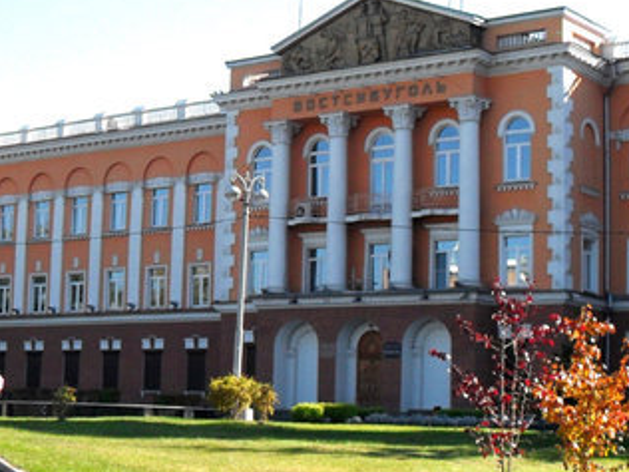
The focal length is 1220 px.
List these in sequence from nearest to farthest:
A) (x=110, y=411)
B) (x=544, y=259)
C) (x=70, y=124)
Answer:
(x=544, y=259), (x=110, y=411), (x=70, y=124)

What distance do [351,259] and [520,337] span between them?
117 ft

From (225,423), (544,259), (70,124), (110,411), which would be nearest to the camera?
(225,423)

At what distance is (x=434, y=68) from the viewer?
45.4 metres

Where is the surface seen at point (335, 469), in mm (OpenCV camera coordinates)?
(359, 4059, 21318)

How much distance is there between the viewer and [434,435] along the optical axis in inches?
1330

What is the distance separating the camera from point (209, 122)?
55587 millimetres

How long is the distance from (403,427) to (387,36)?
16.0 m

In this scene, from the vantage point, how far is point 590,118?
4518cm

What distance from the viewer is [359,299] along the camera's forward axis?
150ft

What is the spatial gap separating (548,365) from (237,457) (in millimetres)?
10907

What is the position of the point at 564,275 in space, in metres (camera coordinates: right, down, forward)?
(8.55, 1.38, 43.02)

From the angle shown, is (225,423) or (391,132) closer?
(225,423)

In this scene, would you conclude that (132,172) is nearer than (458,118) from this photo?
No

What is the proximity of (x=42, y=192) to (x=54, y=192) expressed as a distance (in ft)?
2.83

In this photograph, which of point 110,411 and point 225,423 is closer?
point 225,423

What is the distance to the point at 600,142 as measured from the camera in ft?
150

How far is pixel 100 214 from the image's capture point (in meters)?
59.5

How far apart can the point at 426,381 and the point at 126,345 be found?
1723 cm

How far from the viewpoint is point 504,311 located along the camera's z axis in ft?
43.4

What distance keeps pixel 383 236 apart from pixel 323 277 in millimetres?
2889

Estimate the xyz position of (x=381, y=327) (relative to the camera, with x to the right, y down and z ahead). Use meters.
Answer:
(2.42, 3.36, 45.12)

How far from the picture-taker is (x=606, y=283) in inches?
1771
